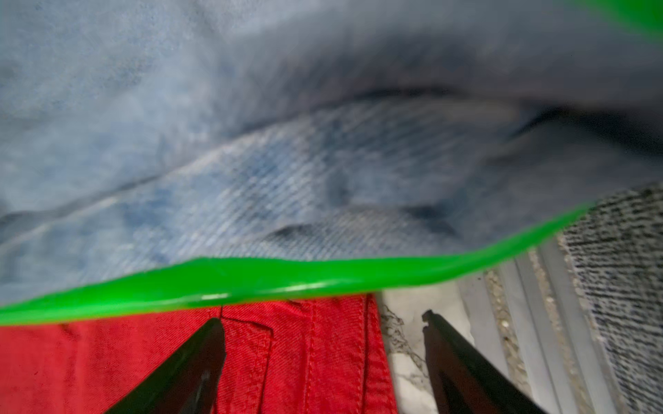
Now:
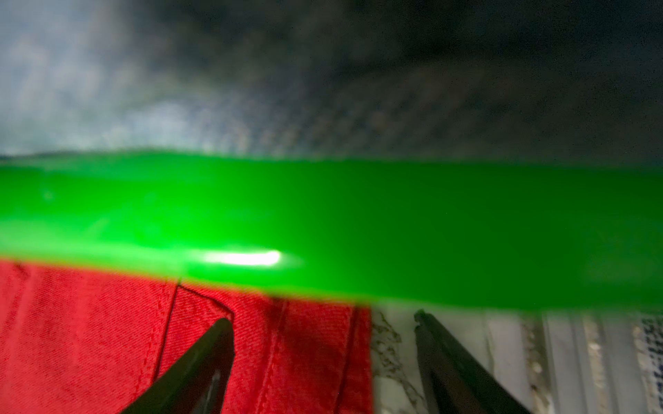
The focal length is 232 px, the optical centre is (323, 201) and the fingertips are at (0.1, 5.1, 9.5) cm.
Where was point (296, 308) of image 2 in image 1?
[321, 315]
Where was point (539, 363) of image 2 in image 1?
[506, 320]
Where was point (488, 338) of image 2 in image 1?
[465, 308]
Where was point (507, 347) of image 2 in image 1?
[480, 312]
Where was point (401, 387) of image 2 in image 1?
[409, 357]
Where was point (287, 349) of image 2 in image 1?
[320, 348]
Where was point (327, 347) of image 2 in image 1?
[350, 339]
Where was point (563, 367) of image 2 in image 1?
[522, 319]
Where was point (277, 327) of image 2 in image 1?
[308, 332]
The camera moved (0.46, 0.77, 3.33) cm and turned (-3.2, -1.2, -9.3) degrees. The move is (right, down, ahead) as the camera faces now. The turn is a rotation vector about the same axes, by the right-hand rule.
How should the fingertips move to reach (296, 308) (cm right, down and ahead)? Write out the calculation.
Same point in image 1: (321, 315)
Lens distortion: small, but non-square pixels can throw off triangulation
Depth: about 10.7 cm
Right of the camera: about -1.2 cm
Down from the camera: about 4.6 cm
From the fingertips = (right, down, depth) - fingertips = (-1.2, 4.6, 10.7) - (0.1, 5.1, 9.5) = (-1.3, -0.5, 1.2) cm
Would the fingertips close on that exact spot? maybe
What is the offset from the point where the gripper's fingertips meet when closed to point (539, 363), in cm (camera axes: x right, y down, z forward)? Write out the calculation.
Same point in image 1: (506, 320)
Lens distortion: small
Without the rotation = (506, 320) rotated by (3.2, 1.2, 9.3) degrees = (488, 333)
Disparity in x = 488 - 539 = -51 px
Pixels from centre = 488 - 323 = 165 px
Depth = (focal length * move right - pixels from centre * move ahead) / disparity = (232 * 0.46 - 165 * 3.33) / (-51) = (106.72 - 549.45) / (-51) = -442.73 / (-51) = 8.7 cm
Right of the camera: about 8.1 cm
Down from the camera: about 5.7 cm
From the fingertips = (right, down, depth) - fingertips = (8.1, 5.7, 8.7) - (0.1, 5.1, 9.5) = (8.0, 0.6, -0.8) cm
Would the fingertips close on that exact spot? no
